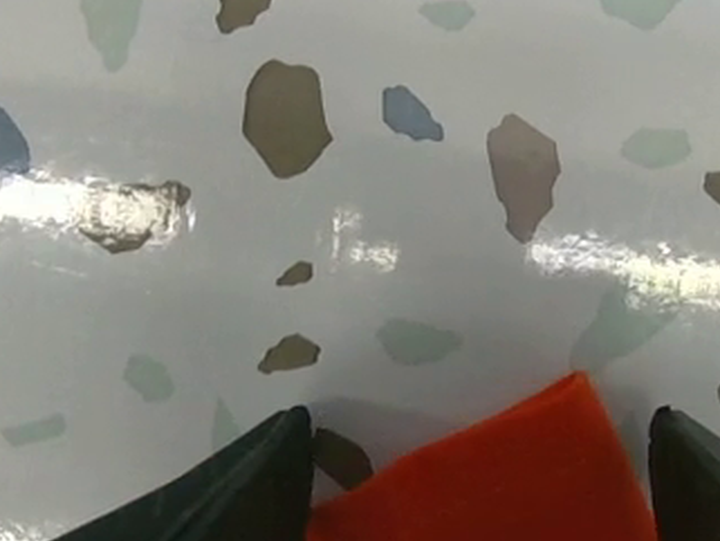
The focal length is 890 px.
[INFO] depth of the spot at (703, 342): 147 millimeters
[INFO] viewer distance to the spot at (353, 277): 152 millimeters
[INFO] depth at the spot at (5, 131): 156 millimeters
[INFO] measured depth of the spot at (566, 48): 147 millimeters
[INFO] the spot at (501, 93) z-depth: 149 millimeters
